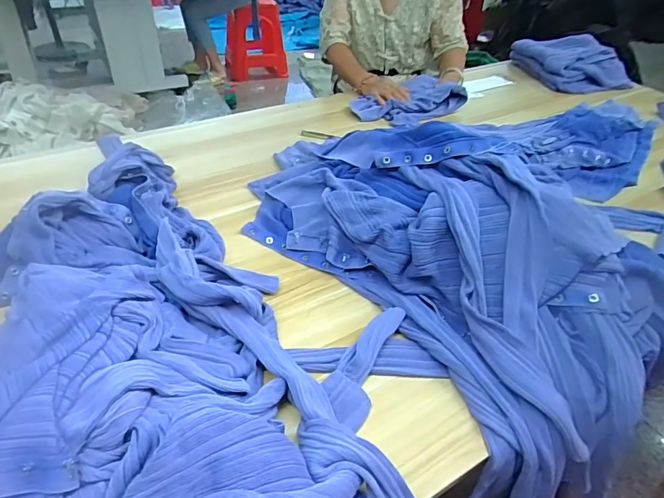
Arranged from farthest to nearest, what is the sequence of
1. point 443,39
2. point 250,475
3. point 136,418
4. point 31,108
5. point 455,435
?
point 31,108 > point 443,39 > point 455,435 > point 136,418 > point 250,475

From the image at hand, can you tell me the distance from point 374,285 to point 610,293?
31.8 centimetres

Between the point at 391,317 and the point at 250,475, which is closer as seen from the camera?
the point at 250,475

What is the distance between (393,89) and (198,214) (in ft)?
2.206

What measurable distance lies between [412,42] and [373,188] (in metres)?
0.899

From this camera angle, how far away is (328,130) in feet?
3.822

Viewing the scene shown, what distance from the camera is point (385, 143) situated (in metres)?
0.811

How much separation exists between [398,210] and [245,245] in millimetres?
276

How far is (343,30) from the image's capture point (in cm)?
141.7

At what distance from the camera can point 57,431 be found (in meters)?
0.448

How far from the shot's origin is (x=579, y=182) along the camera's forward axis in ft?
3.368

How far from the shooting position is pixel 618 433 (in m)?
0.533

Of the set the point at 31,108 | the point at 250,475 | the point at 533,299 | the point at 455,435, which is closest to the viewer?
the point at 250,475

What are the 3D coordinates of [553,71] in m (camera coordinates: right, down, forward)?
(0.700, -0.559, 1.462)

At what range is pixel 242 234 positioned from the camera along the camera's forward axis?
2.667ft

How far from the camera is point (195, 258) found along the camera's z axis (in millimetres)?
663

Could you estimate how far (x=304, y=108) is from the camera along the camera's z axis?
125.8cm

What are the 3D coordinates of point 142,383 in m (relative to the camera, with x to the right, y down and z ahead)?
(-0.199, 0.142, 0.487)

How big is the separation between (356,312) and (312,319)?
0.065 meters

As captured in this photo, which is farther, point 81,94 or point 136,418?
point 81,94

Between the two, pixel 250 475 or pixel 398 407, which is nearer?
pixel 250 475

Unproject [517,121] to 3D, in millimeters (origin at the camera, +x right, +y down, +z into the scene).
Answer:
(477, -327, 1189)

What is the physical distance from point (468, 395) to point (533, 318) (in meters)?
0.128
